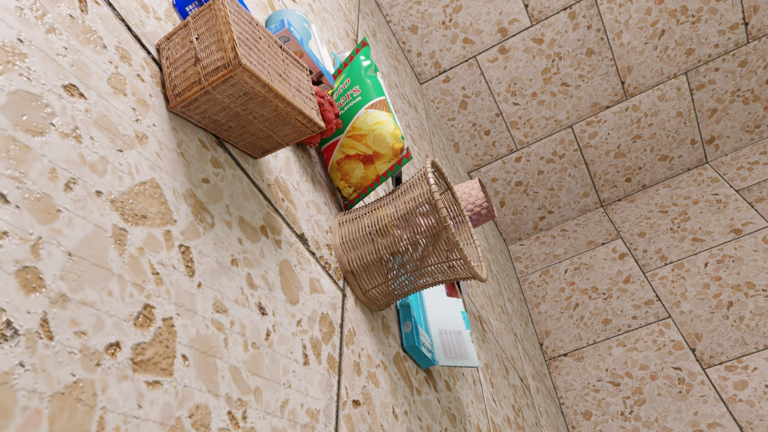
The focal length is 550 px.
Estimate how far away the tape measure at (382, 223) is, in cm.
116.3
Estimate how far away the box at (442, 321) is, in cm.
110.9
